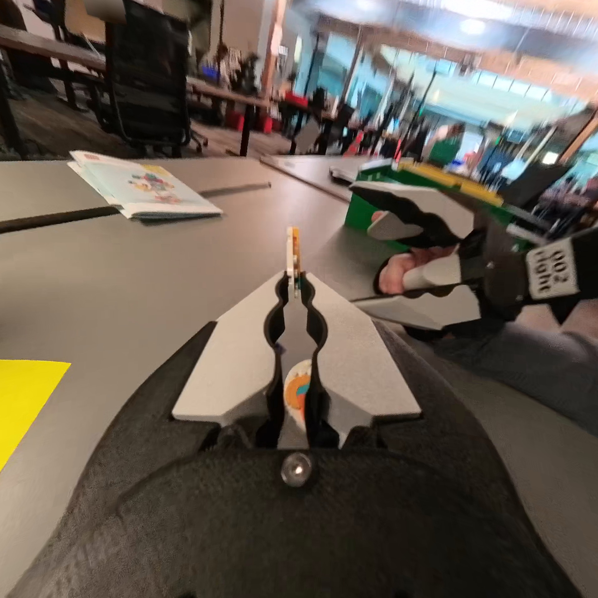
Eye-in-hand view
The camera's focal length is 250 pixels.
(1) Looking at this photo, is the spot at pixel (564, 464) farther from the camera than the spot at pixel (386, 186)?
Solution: Yes.
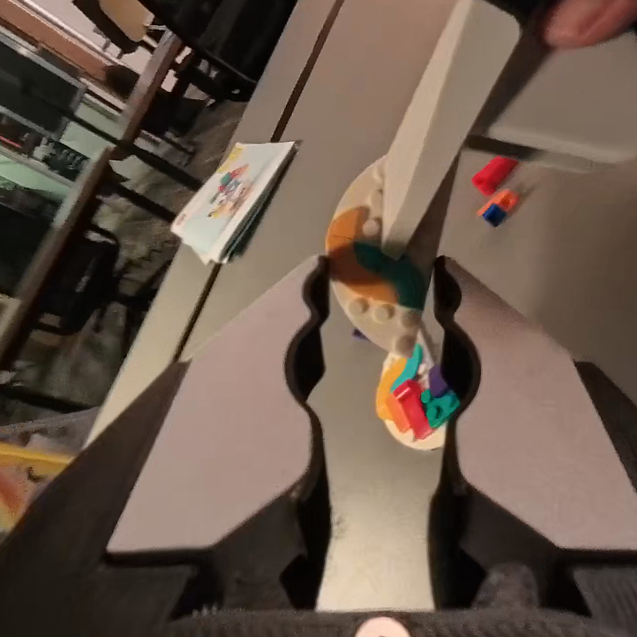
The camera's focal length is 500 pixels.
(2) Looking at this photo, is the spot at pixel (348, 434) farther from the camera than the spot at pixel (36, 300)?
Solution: No.
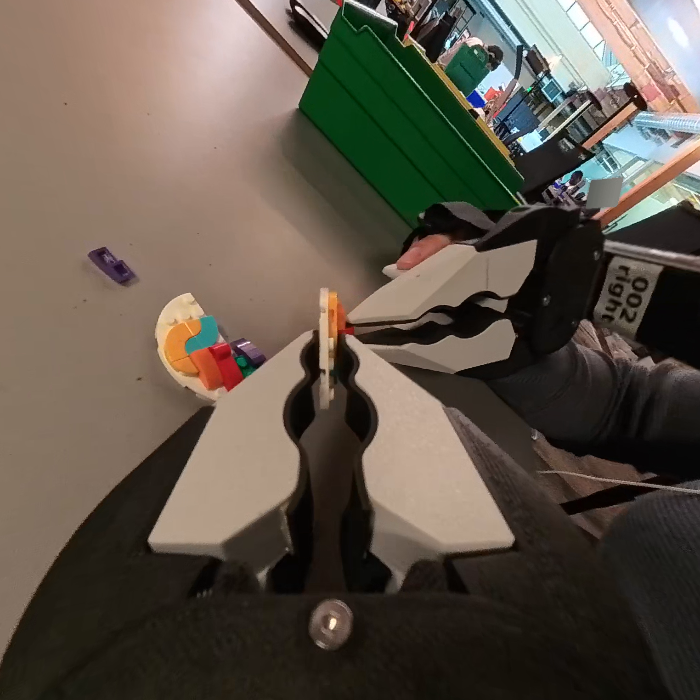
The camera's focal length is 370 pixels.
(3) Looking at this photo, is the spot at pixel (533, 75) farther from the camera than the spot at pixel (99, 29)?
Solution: Yes.
